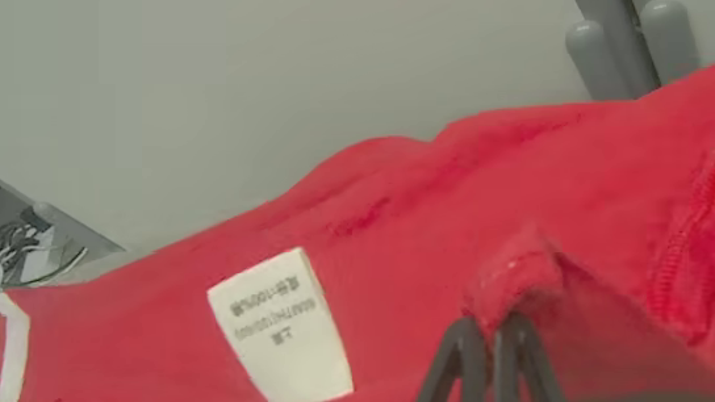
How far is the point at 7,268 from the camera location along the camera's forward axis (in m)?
1.857

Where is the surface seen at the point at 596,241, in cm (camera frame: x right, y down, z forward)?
(9.0, 1.5, 23.7)

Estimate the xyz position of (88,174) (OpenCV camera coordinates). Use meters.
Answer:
(-0.415, -0.037, 1.118)

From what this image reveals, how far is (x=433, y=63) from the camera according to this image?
2.302ft

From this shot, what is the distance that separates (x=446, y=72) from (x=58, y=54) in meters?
0.489

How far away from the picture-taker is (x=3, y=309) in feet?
1.108

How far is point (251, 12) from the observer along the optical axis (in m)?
0.729

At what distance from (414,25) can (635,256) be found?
1.617ft

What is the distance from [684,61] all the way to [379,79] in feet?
1.055

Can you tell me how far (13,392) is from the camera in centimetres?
29.8

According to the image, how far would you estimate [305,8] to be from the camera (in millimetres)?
697

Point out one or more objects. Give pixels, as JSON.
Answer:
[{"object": "label", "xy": [281, 329]}]

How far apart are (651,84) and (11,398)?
0.588 meters

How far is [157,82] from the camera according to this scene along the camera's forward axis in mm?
873

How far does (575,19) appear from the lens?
0.603 metres
